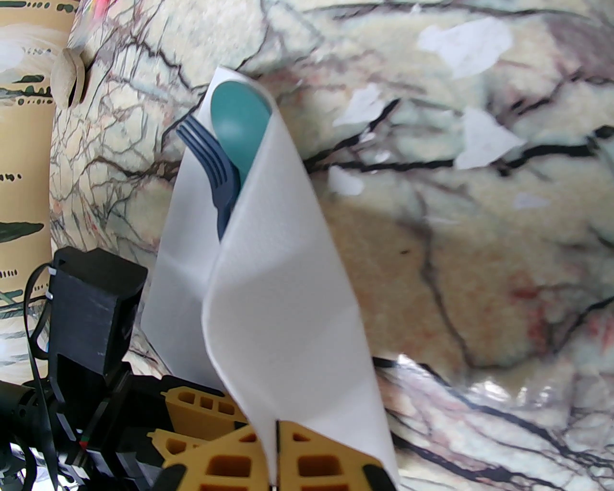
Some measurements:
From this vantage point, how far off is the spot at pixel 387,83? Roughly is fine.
10 centimetres

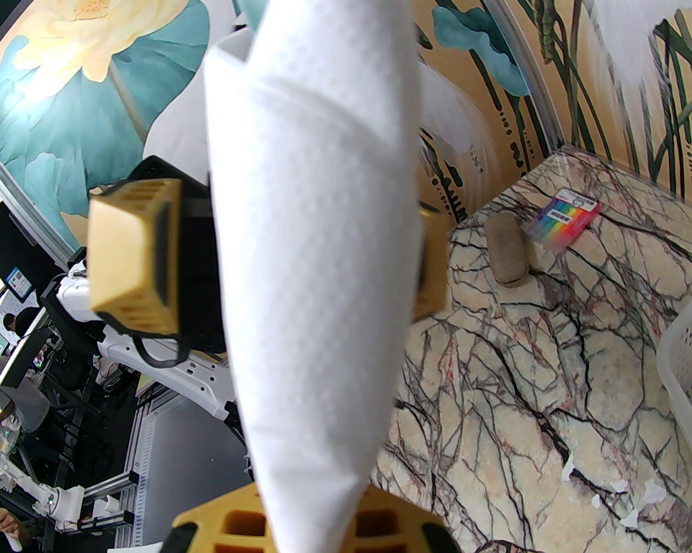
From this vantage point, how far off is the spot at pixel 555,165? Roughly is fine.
58 centimetres

